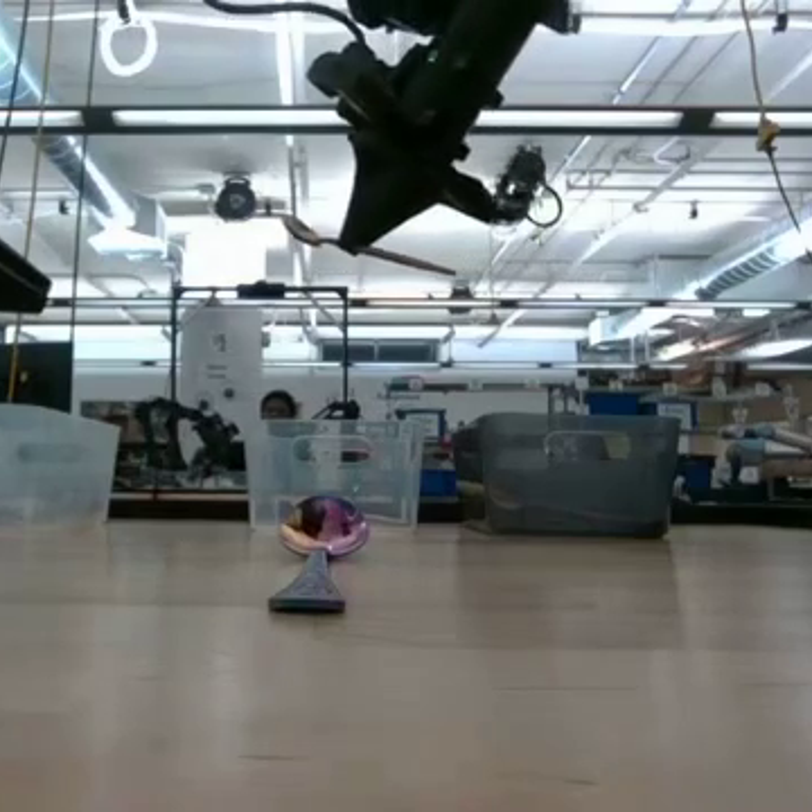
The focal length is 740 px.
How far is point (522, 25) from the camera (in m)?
0.49
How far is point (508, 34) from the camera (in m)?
0.49
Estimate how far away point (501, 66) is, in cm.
49.9
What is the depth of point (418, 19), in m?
0.52
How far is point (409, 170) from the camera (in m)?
0.50
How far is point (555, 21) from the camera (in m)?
0.50
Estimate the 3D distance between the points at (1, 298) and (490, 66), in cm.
34.7
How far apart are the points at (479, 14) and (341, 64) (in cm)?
10.8
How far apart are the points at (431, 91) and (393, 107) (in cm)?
5.0
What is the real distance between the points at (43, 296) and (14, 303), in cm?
1.5
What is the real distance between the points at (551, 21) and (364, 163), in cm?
15.7
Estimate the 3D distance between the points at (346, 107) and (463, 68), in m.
0.10
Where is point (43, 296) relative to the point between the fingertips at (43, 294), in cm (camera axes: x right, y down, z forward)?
0.7, 0.4, -2.0
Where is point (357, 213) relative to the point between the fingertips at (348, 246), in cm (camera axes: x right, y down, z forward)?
0.6, -2.1, -1.3
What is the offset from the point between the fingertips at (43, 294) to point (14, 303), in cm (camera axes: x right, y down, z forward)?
-0.6, 0.9, -2.6
